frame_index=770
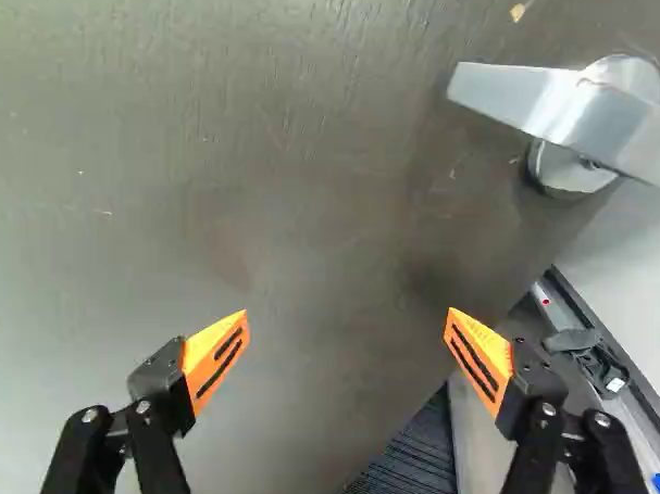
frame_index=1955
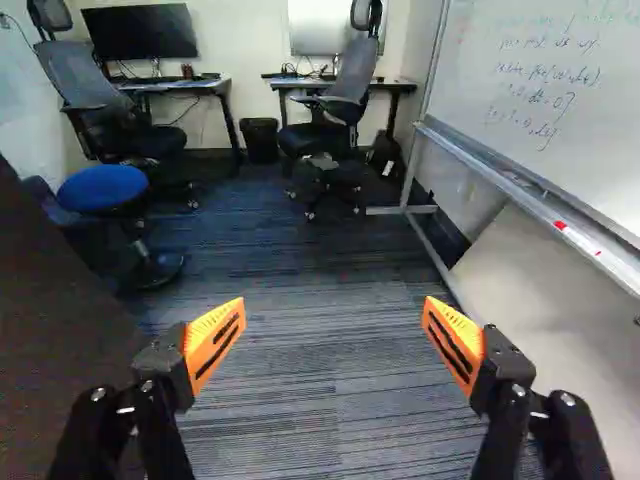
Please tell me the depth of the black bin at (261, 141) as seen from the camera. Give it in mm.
2465 millimetres

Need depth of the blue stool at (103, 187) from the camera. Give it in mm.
951 millimetres

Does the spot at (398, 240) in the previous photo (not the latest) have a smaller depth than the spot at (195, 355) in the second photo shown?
No

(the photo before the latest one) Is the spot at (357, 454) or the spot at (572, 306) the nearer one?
The spot at (357, 454)

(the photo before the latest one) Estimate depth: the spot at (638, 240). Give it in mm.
514 millimetres

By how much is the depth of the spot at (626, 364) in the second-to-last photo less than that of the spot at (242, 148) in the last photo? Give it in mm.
2259 millimetres

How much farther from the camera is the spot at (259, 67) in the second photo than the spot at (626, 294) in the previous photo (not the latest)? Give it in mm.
1726 millimetres

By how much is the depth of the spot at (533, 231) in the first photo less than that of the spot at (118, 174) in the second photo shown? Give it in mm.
804 millimetres

